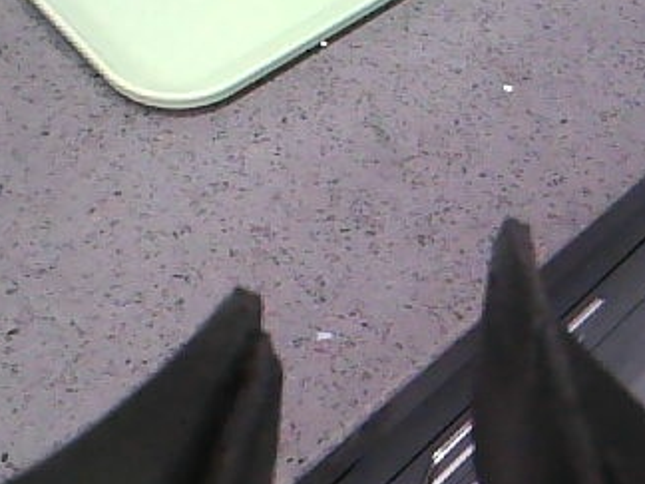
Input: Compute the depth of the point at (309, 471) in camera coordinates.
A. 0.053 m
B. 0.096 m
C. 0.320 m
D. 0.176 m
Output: C
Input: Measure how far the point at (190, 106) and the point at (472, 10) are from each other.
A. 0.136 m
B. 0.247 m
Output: A
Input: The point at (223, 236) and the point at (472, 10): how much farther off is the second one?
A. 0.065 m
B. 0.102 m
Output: A
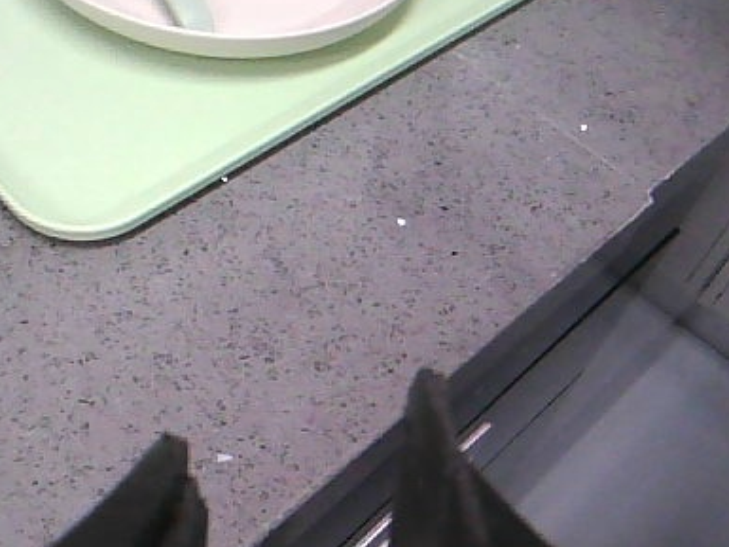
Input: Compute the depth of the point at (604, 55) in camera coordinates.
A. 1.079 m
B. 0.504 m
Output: B
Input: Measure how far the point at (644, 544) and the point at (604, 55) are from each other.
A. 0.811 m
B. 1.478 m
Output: A
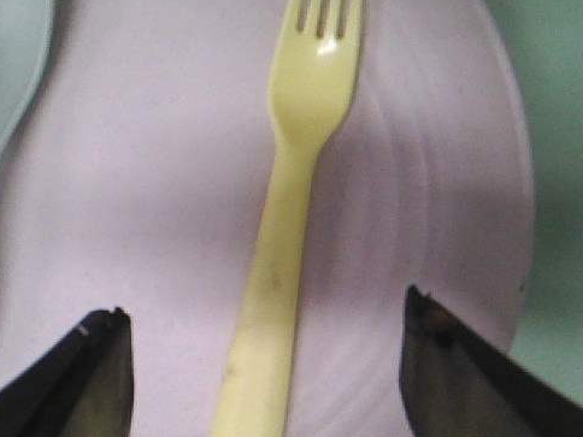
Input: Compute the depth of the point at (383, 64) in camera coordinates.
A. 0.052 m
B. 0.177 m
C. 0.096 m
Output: B
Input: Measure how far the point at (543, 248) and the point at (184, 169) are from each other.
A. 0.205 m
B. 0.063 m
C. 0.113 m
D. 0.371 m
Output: C
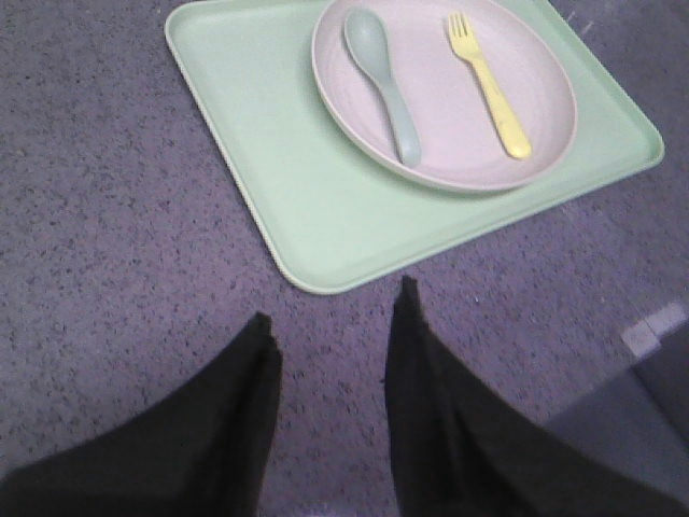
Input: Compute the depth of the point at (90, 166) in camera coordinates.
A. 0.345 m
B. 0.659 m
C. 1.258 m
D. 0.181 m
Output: A
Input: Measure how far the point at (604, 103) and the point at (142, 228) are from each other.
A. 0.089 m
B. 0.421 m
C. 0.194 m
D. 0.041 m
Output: B
